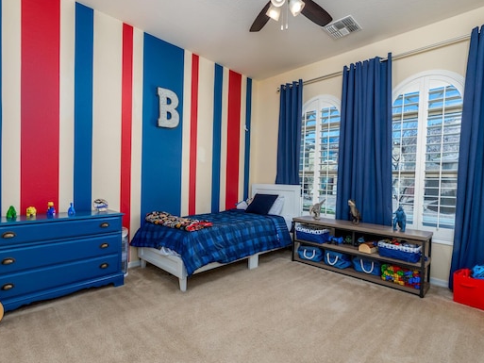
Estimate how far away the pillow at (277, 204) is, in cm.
409.0
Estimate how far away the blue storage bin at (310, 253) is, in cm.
357.4
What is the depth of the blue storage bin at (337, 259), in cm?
331.2
